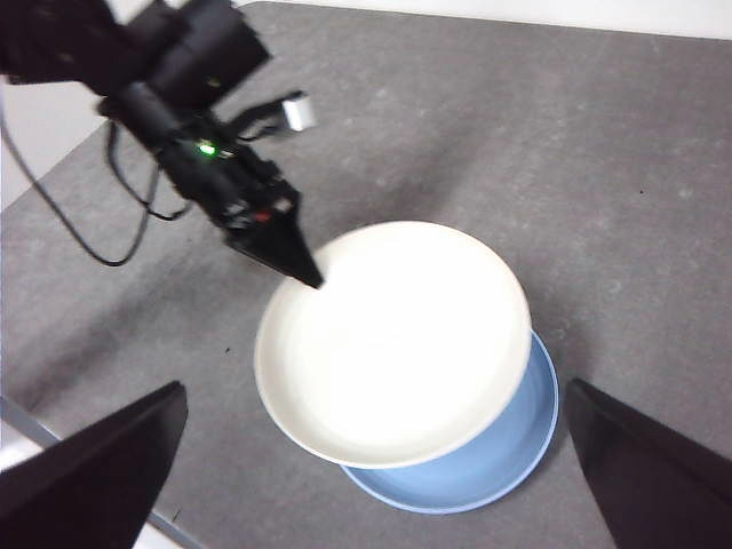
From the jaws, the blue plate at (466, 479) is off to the right as seen in the photo.
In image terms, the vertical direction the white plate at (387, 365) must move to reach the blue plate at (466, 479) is down.
